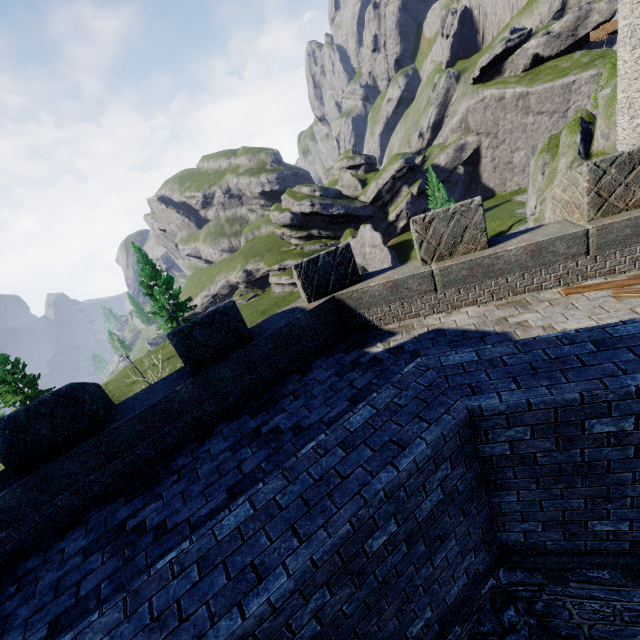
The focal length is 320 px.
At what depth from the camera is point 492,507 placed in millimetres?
3721

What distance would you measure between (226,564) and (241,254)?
67036 millimetres

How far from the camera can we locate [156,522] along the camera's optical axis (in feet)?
15.0

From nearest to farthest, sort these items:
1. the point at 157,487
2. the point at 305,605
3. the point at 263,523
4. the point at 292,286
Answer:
the point at 305,605 → the point at 263,523 → the point at 157,487 → the point at 292,286

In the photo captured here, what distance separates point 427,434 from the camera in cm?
299

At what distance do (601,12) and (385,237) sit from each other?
148 feet

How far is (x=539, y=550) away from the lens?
3.91m

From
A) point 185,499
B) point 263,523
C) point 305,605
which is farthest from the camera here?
point 185,499

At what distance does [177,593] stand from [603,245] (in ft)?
25.8

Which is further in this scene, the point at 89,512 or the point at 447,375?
the point at 89,512

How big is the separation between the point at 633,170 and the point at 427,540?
6786 millimetres

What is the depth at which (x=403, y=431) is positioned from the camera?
3121 mm

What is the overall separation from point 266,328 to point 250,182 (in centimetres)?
7837

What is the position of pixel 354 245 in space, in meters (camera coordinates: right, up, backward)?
(6.18, 13.34, -57.28)

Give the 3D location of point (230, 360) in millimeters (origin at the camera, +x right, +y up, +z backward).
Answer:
(-1722, -779, -6156)

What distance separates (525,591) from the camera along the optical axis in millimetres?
5160

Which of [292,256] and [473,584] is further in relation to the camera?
[292,256]

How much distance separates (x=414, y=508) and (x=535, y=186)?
27.9 metres

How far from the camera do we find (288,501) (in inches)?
113

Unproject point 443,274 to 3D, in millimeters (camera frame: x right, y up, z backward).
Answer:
(2531, 933, -6559)

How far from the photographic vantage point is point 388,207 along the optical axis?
60812 mm

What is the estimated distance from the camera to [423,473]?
115 inches
